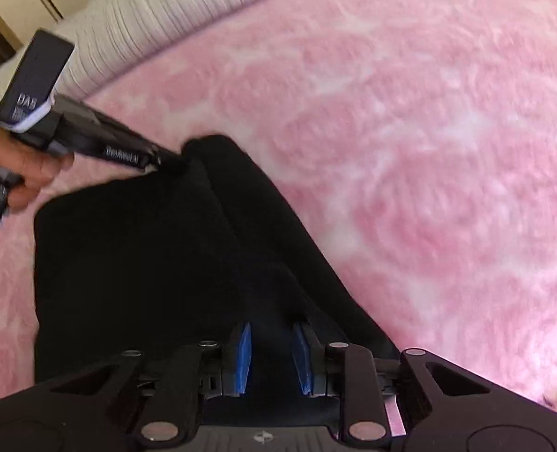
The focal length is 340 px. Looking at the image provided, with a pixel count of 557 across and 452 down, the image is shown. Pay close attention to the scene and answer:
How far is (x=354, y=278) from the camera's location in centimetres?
25.5

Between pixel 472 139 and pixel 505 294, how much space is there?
158 mm

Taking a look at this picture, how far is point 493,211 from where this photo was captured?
0.801 ft

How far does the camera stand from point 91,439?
0.047 metres

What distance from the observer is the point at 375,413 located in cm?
6.2

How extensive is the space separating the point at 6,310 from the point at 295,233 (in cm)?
41.3

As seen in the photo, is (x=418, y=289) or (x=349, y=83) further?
(x=349, y=83)

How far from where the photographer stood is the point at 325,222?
0.293m

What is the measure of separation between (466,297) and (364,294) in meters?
0.075

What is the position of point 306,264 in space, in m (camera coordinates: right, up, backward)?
(0.018, -0.024, -0.220)

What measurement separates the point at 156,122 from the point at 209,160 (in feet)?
0.685

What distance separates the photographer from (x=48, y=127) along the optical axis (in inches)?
8.00

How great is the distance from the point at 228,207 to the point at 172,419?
211 millimetres

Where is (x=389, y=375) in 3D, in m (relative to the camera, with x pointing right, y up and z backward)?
(0.032, -0.041, -0.088)

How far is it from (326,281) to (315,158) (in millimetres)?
161

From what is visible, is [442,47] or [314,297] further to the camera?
[442,47]

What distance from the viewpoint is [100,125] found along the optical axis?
0.246m

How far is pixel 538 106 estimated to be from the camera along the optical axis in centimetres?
28.3

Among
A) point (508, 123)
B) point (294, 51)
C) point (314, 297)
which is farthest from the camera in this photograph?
point (294, 51)

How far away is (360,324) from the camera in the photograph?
189mm

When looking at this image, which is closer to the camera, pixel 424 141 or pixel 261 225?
pixel 261 225

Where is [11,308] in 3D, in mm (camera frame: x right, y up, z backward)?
(-355, -104, -357)

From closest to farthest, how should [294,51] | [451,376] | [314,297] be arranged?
[451,376] → [314,297] → [294,51]
